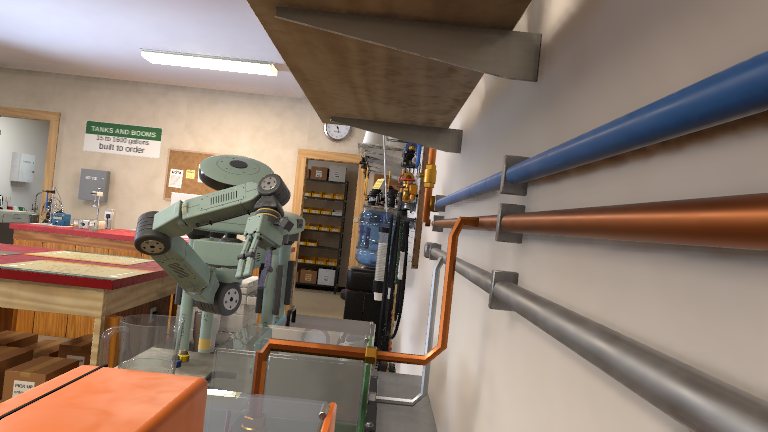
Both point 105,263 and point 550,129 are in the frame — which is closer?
point 550,129

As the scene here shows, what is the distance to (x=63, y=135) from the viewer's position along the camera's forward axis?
21.691 feet

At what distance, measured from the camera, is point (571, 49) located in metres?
0.48

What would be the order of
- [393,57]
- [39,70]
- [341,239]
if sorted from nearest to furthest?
1. [393,57]
2. [39,70]
3. [341,239]

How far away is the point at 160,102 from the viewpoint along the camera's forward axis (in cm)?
661.4

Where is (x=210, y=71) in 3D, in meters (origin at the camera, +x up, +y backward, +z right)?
(1.473, -5.753, -1.768)

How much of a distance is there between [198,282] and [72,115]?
598.7 centimetres

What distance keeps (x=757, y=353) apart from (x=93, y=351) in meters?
2.86

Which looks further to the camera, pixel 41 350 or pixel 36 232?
pixel 36 232

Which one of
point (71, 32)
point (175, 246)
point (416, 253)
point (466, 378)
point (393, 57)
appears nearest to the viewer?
point (393, 57)

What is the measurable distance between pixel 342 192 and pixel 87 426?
974.7cm

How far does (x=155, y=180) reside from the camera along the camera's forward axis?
660.1cm

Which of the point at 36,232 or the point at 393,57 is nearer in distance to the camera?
the point at 393,57

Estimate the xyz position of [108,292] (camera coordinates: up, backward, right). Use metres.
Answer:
(-0.357, -2.636, -1.287)

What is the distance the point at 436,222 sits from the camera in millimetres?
1322

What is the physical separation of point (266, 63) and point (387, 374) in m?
4.25

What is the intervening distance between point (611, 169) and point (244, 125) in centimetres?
657.2

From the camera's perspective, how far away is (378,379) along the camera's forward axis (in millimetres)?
1401

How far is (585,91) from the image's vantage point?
433 millimetres

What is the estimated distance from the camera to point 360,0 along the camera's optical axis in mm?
550

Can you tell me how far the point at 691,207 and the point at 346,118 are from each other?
3.301ft

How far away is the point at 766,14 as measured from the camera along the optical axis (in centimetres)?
22.5

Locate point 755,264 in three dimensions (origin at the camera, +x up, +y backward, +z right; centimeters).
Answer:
(-1.9, -21.6, 14.2)
